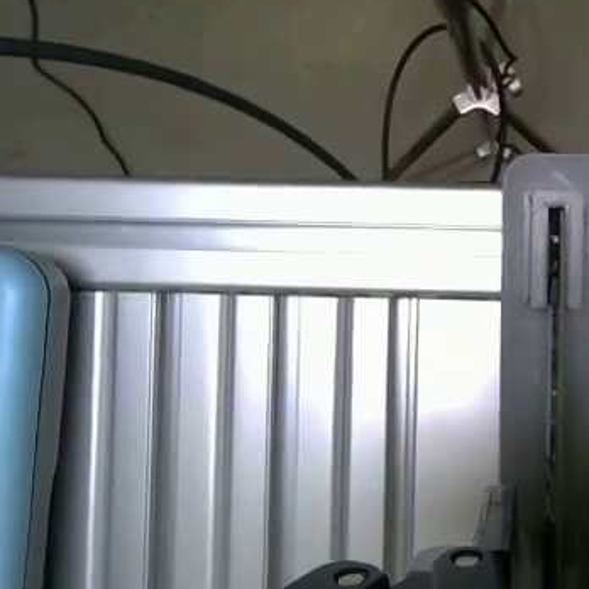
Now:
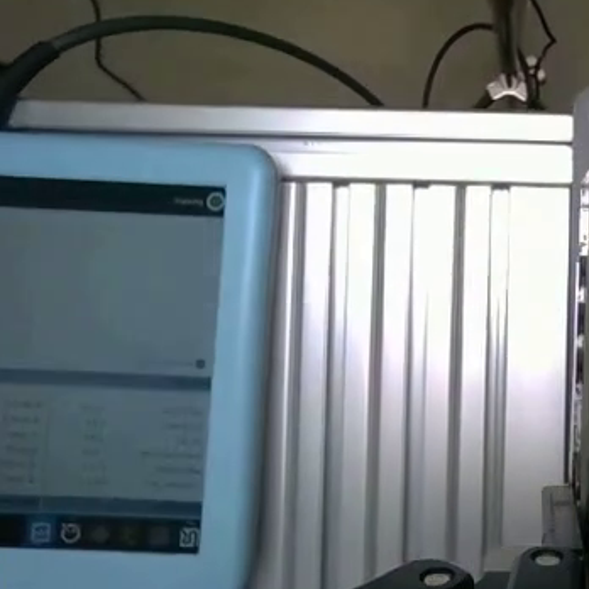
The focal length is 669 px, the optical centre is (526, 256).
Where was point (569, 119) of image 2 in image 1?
[498, 198]
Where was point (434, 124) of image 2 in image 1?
[308, 203]
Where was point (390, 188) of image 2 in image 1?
[243, 299]
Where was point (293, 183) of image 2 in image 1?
[99, 293]
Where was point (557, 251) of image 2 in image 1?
[485, 390]
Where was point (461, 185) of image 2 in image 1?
[344, 294]
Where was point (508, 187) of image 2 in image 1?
[414, 295]
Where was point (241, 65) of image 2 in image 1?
[194, 65]
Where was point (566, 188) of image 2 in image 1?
[497, 299]
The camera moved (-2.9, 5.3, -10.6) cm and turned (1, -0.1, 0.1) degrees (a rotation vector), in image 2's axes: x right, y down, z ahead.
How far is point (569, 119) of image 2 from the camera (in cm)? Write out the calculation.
In image 1: (498, 198)
Lens distortion: small
Corrected for the turn = (498, 198) rotated by (-1, 0.1, -0.1) degrees = (499, 210)
Disparity in y = 210 − 119 = 91 px
Pixels from centre = 210 − 256 = -46 px
Depth = (focal length × move down − pixels from centre × move ahead) ÷ disparity = (669 × 5.3 − (-46) × (-10.6)) ÷ 91 = (3545.7 − 487.6) ÷ 91 = 3058.1 ÷ 91 = 33.6 cm
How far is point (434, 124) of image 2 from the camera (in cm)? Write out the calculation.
In image 1: (308, 203)
Lens distortion: small
Corrected for the turn = (308, 203) rotated by (-1, 0.1, -0.1) degrees = (309, 215)
Disparity in x = 309 − 434 = -125 px
Pixels from centre = 309 − 526 = -217 px
Depth = (focal length × move right − pixels from centre × move ahead) ÷ disparity = (669 × (-2.9) − (-217) × (-10.6)) ÷ (-125) = (-1940.1 − 2300.2) ÷ (-125) = -4240.3 ÷ (-125) = 33.9 cm
